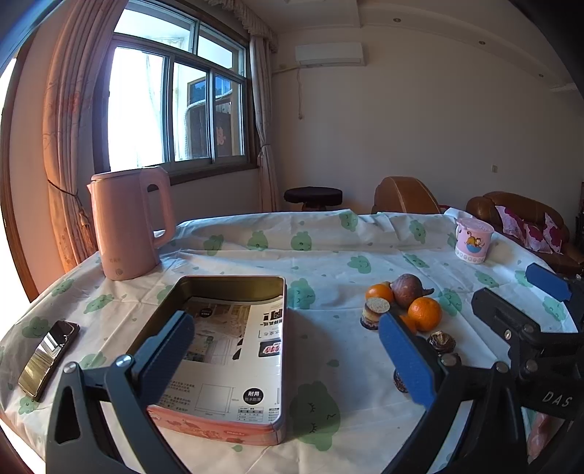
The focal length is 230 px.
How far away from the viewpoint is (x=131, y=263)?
0.368 metres

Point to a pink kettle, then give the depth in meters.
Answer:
[130, 222], 0.355 meters

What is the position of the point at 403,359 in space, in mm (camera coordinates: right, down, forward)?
(51, 47, 78)

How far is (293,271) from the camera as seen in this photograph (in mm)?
389

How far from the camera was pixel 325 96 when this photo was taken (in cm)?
211.4

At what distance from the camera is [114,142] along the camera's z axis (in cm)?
87.4

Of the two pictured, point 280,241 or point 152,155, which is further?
point 152,155

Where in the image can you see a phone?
[49,356]

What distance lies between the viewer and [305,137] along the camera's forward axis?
2.384 meters

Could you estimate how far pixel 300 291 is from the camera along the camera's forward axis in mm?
332

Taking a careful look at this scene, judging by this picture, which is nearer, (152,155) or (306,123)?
(152,155)

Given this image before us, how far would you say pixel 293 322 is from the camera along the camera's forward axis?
27.2 cm

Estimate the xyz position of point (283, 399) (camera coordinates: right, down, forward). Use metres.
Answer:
(-0.001, 0.112, 0.140)

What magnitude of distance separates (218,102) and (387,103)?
1811mm

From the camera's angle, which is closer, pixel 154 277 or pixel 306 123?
pixel 154 277

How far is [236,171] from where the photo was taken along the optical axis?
6.589 feet

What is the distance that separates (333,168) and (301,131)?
58.3cm

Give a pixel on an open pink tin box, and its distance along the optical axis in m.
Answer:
(234, 350), 0.227 m

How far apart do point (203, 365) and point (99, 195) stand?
1.177ft

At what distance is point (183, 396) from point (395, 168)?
266.0 cm
